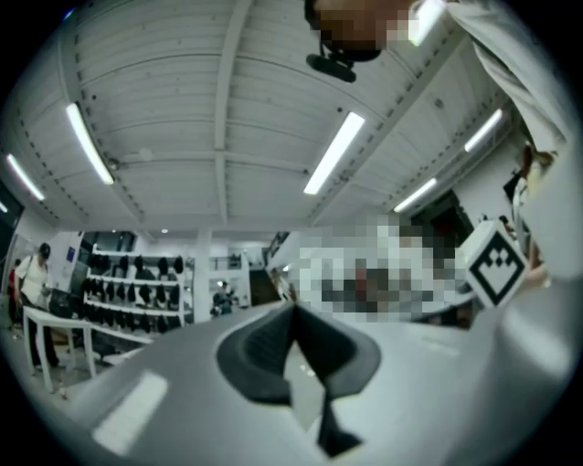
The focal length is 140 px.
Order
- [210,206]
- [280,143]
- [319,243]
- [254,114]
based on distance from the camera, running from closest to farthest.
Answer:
[254,114], [280,143], [210,206], [319,243]

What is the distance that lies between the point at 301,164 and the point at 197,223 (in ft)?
7.553

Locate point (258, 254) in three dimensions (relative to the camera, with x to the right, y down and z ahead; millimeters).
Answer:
(-1716, 1108, 6908)

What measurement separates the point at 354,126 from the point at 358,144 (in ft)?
2.619

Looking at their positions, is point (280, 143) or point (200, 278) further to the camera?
point (200, 278)

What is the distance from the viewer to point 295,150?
177.2 centimetres

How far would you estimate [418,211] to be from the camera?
366.6 centimetres

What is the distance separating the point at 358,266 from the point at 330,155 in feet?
9.602

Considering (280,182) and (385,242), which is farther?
(385,242)

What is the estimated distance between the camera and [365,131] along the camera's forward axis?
1566mm

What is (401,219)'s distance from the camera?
3757 mm

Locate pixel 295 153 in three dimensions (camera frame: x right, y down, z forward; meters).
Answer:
(0.059, -1.154, 1.813)

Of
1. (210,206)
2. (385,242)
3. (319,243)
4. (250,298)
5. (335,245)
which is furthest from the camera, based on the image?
(319,243)

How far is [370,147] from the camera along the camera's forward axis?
5.646 ft

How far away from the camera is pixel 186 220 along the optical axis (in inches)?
95.98

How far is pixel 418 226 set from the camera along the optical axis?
149.83 inches

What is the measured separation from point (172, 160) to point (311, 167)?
2062 millimetres

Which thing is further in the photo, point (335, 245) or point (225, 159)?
point (335, 245)

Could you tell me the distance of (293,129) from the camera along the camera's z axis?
4.878 ft

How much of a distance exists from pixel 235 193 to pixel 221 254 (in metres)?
5.315

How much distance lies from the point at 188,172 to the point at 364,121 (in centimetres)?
236.1

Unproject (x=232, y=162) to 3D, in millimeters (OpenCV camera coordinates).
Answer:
(-838, -1009, 1741)

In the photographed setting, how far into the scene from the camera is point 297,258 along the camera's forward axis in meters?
6.024
